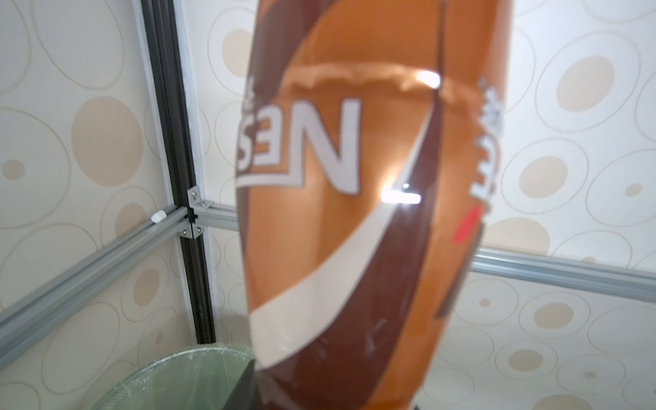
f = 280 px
Measured from the camera, the spot at pixel <36, 142> is 270 millimetres away.
The distance from the spot at pixel <513, 97> to the spot at pixel <36, 142> is 546 millimetres.
From where the picture was taken, the spot at pixel <494, 372> is about 559 millimetres away.
The spot at pixel <513, 97> lies at roughly 372 millimetres from the camera.
Depth comparison of the spot at pixel <77, 379> and the spot at pixel <152, 269>: the farther is the spot at pixel <152, 269>.
The Euclidean distance from the spot at pixel <77, 379> to the spot at pixel <152, 269> measures 161 millimetres.
The distance between the lens and the spot at pixel <41, 34> is 266 millimetres.
